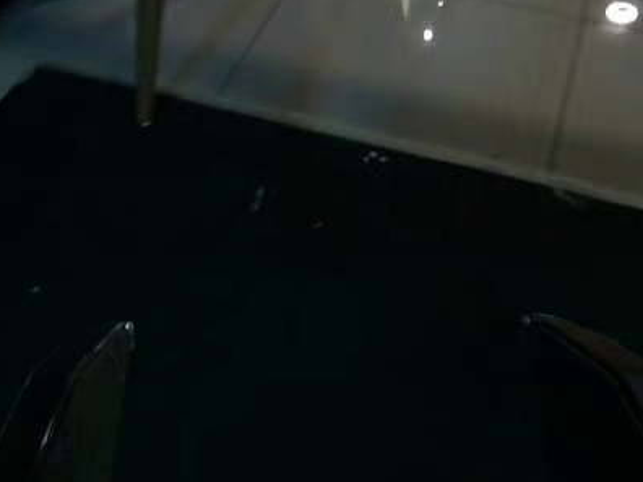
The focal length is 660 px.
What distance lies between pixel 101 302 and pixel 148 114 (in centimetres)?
32.0

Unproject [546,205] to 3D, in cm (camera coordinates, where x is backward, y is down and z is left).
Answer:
(-92.7, -4.9, -30.9)

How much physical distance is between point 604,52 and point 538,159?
26.9 centimetres

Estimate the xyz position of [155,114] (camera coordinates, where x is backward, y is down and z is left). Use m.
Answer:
(-1.030, -0.200, 0.264)

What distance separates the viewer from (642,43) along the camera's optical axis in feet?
3.65

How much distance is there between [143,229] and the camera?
2.988 feet

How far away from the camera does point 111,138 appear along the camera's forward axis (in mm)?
1008

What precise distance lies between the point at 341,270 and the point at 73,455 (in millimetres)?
797

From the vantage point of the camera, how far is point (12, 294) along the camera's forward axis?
0.85 metres

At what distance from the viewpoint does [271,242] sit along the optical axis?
2.939 ft

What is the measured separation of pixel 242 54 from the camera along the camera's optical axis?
1.12 metres

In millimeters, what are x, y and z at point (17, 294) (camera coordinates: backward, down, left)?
(-853, 72, 407)

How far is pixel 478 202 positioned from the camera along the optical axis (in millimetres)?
933

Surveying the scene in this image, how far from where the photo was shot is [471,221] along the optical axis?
91.3 centimetres

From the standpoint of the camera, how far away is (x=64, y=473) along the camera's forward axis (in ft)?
0.24

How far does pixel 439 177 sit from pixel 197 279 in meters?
0.37

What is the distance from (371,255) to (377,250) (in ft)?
0.04
